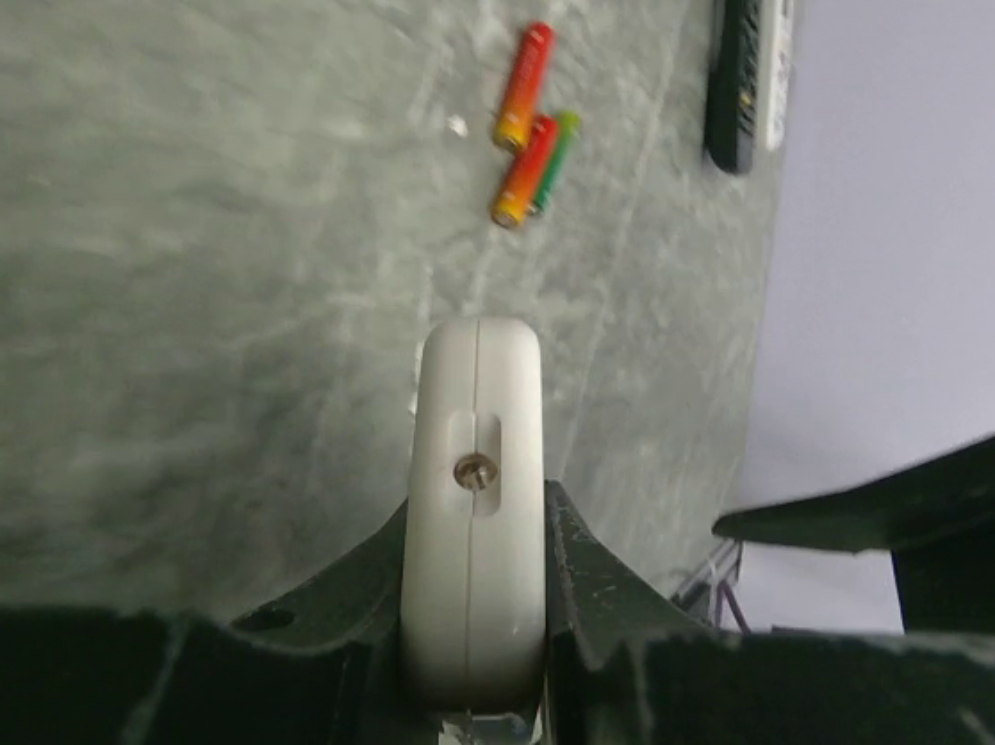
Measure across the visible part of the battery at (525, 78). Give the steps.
True size: about 4.3 cm
Edge pixels: (508, 149), (540, 22)
Apparent size = sqrt((540 - 508)^2 + (149 - 22)^2) = 131 px
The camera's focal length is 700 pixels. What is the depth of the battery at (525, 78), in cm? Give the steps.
Distance from the camera = focal length * true size / apparent size = 700 * 4.3 / 131 = 23.0 cm
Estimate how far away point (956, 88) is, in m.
0.673
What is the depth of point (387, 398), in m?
0.197
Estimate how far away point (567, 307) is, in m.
0.295
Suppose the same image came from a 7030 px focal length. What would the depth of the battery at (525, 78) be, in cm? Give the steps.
Distance from the camera = focal length * true size / apparent size = 7030 * 4.3 / 131 = 230.8 cm
